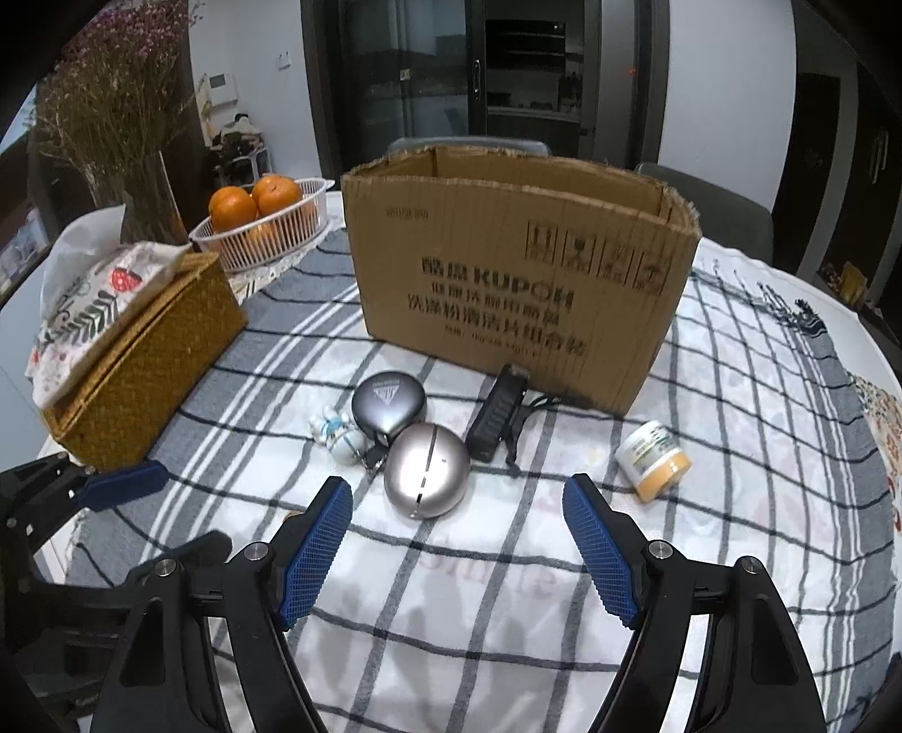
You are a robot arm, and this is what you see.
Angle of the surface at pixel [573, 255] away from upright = 1°
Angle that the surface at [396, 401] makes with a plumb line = 80°
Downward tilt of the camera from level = 45°
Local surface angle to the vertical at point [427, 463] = 85°
